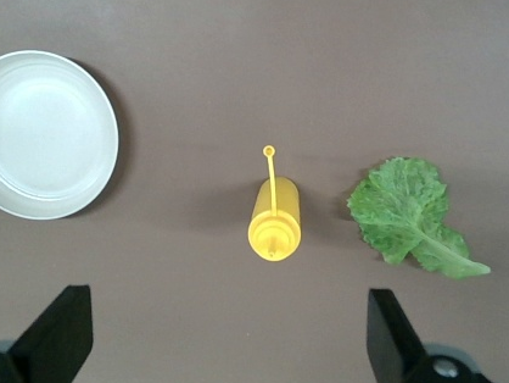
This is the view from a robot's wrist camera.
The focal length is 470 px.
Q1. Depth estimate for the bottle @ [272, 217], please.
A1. around 0.420m

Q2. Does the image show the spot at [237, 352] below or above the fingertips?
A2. below

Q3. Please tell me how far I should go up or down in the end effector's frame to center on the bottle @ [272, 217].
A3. 0.050m down

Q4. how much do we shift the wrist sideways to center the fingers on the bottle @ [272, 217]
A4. 0.020m right

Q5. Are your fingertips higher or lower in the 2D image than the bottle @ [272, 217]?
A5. lower

